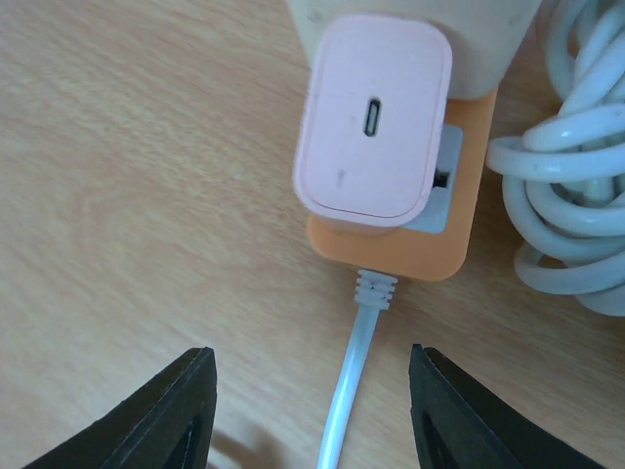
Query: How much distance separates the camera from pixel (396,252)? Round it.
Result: 11 centimetres
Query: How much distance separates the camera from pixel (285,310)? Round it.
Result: 15 centimetres
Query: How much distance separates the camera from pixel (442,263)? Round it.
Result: 11 centimetres
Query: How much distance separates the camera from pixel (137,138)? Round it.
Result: 17 centimetres
